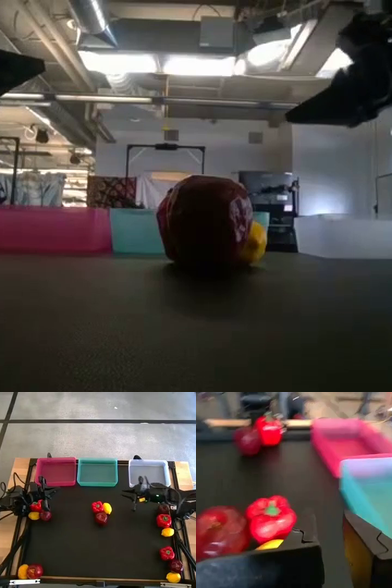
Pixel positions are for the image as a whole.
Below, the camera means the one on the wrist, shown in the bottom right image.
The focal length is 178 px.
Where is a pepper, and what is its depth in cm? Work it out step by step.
Location: (271, 517)
Edges: (248, 524), (295, 512)
Span in pixels = √((295 − 248)² + (524 − 512)²) = 49 px
True span ≈ 6.5 cm
Depth = focal length × true span / span in pixels = 178 × 6.5 / 49 = 23.6 cm
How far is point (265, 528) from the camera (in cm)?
23.8
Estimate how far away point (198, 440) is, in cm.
54.5
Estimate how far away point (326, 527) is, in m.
0.33
